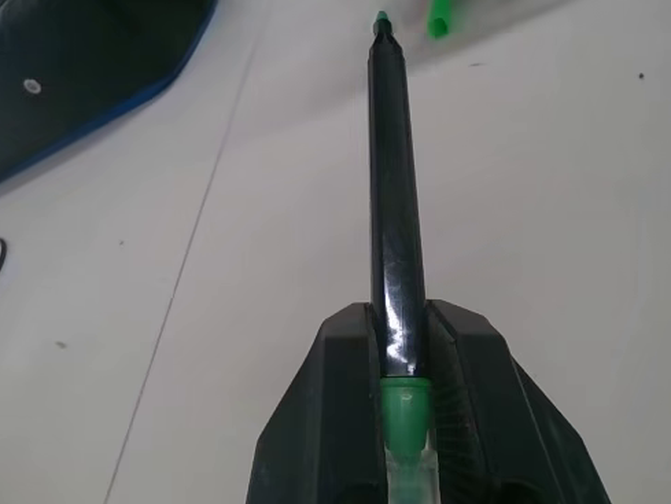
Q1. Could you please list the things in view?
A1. A marker held between dark gripper jaws, a small green cap-like piece, and a dark object with a blue edge are in view over a white surface.

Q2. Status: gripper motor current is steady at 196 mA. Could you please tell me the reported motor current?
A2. It is 196 mA.

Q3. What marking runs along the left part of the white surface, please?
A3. A thin, dark line.

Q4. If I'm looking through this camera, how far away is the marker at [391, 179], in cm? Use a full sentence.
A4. The marker at [391, 179] sits 11.1 cm from the camera.

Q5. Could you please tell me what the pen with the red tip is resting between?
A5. Its tip is actually green, and it's between the dark gripper jaws.

